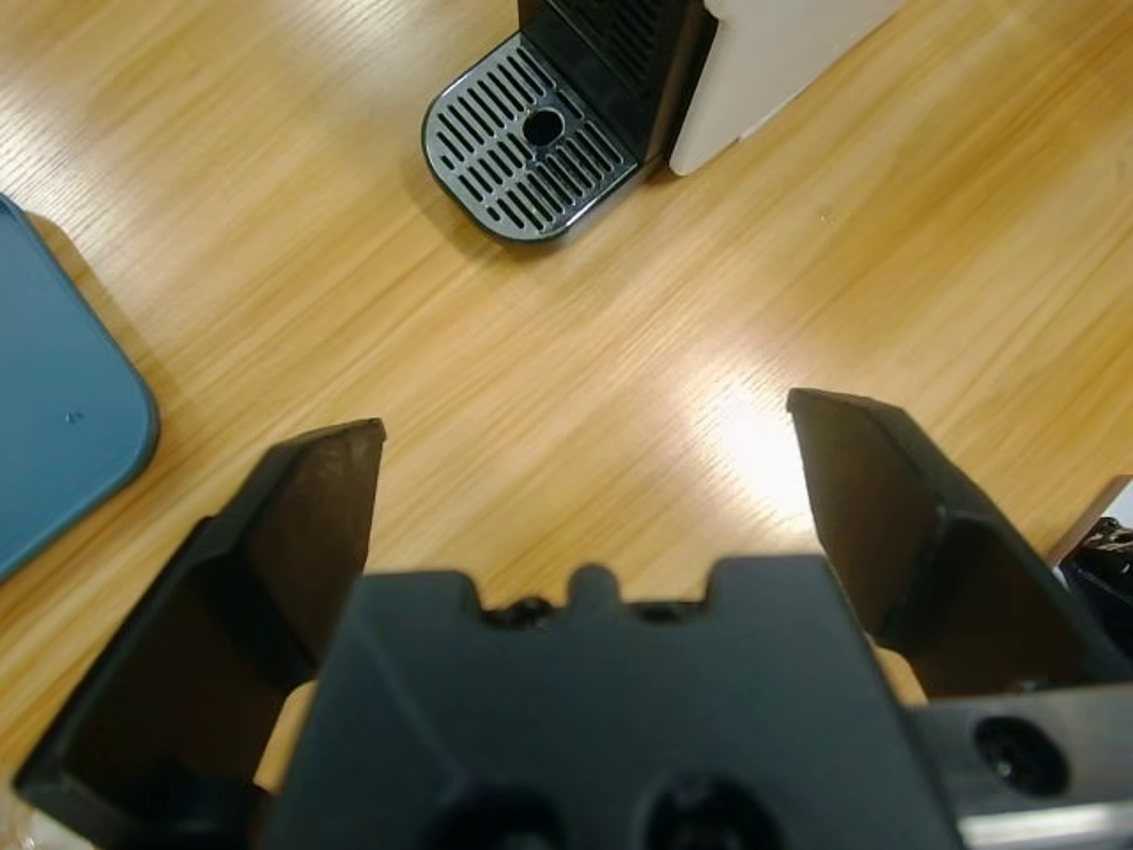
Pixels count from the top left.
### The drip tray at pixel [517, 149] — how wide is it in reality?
about 8.4 cm

